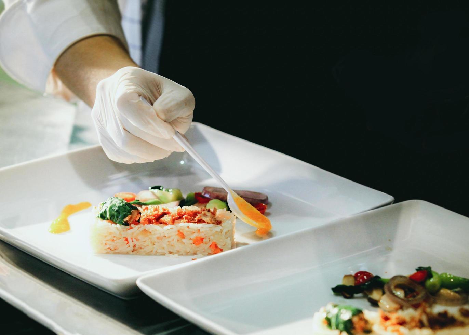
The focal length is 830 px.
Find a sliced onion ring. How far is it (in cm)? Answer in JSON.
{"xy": [404, 285], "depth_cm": 61.0}
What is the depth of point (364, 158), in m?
0.85
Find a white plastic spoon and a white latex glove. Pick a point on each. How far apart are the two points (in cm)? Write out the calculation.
White plastic spoon: at (232, 197), depth: about 73.8 cm
White latex glove: at (140, 118), depth: about 70.2 cm
Gap across the image: about 10.4 cm
Depth gap = 73.8 - 70.2 = 3.6 cm
Straight-line distance = sqrt(gap across the image^2 + depth gap^2) = sqrt(10.4^2 + 3.6^2) = 11.0 cm
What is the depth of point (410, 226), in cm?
70.8
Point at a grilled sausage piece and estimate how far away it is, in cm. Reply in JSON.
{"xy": [241, 193], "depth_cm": 78.8}
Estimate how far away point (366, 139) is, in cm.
85.7
